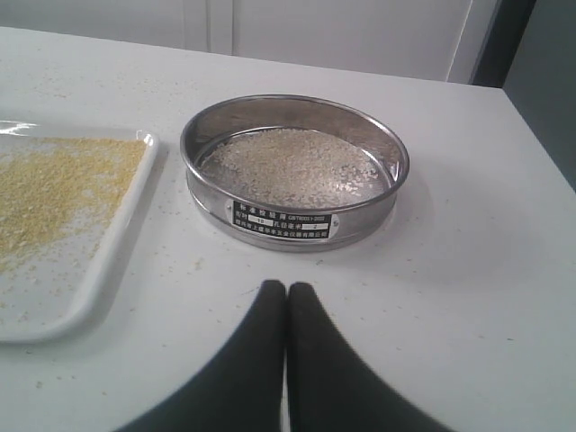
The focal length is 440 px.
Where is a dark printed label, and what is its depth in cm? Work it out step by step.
Position in the image: (297, 227)
Edge pixels: (232, 216), (329, 230)
Size in the image = sqrt((329 - 232)**2 + (230 - 216)**2) = 98 px
Real size ~ 7.5 cm
Depth = focal length * real size / size in the image = 440 * 7.5 / 98 = 33.7 cm
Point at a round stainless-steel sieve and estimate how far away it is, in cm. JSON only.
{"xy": [276, 227], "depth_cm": 33.4}
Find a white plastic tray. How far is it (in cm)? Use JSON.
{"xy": [47, 296], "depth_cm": 29.9}
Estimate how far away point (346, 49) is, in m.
0.825
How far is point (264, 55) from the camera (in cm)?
84.9
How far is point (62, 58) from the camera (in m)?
0.637
